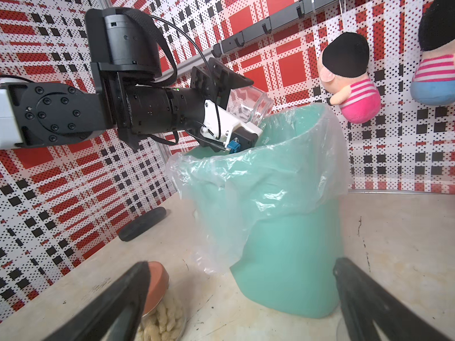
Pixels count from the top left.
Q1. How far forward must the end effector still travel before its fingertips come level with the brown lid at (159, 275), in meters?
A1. 0.132 m

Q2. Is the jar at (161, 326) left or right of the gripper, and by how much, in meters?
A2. 0.122 m left

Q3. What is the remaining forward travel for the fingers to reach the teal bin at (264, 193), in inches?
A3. 4.4 in

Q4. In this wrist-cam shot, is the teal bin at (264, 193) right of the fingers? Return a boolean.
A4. True

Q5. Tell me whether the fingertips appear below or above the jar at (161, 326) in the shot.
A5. Above

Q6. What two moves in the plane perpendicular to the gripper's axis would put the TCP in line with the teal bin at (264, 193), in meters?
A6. 0.024 m right, then 0.028 m down

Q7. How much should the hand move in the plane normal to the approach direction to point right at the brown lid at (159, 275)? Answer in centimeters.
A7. 12.7 cm left, then 18.4 cm down

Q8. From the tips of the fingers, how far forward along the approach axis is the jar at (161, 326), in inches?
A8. 3.8 in

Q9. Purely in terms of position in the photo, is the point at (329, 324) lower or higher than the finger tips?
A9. Lower

